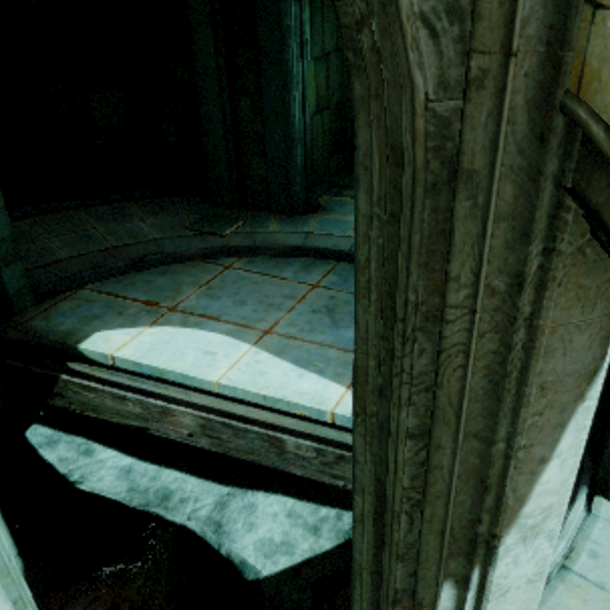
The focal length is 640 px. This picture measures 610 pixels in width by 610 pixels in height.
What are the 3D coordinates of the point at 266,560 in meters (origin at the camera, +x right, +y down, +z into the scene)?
(-0.48, 3.47, 8.59)

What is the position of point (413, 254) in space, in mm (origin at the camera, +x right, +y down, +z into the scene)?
(449, -194, 2582)

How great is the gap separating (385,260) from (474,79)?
0.82 meters

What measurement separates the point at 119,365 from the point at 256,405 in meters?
2.10

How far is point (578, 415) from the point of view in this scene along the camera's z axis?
284 centimetres

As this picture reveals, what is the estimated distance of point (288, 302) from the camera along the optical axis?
1049 centimetres

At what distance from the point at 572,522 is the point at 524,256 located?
471cm

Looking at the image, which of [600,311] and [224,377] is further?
[224,377]

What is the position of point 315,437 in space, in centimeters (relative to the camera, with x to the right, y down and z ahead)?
(16, 165, 786)

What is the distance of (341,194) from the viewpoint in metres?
14.6

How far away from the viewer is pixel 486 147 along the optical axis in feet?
7.58

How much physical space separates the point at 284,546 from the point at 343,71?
10.4 metres

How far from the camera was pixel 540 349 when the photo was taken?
2554 mm

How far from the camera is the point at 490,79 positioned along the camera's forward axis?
2203 mm

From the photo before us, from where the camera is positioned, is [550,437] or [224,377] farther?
[224,377]

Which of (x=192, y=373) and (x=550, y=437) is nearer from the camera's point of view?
(x=550, y=437)

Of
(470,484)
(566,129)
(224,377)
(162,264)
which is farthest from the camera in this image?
(162,264)

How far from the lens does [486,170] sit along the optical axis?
2.35 metres

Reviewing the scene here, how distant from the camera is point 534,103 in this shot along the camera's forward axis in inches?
87.1

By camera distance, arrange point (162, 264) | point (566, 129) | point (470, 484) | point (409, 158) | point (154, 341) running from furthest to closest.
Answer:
1. point (162, 264)
2. point (154, 341)
3. point (470, 484)
4. point (409, 158)
5. point (566, 129)

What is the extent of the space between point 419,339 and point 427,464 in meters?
0.69

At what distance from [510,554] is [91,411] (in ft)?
23.8

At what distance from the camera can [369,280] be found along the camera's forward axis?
2.87m
